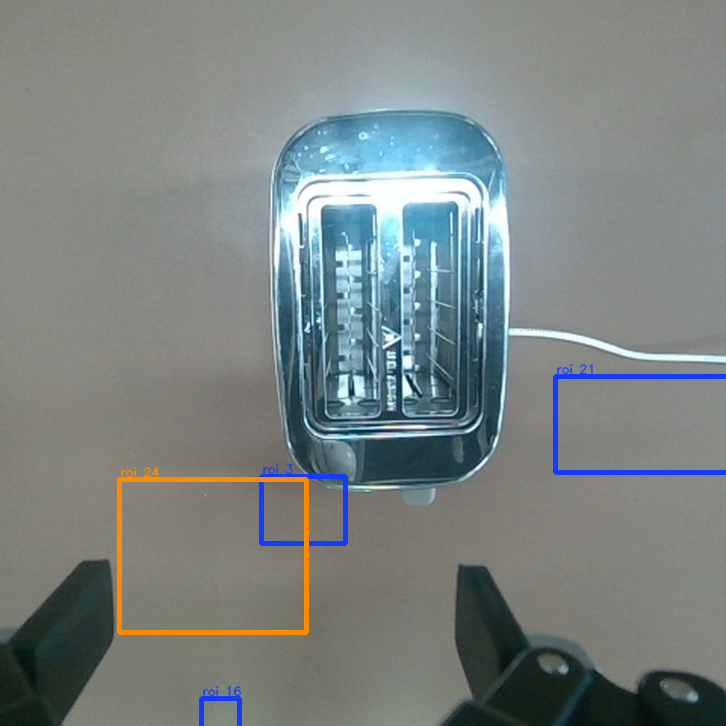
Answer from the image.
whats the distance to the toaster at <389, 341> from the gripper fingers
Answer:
0.243 m.
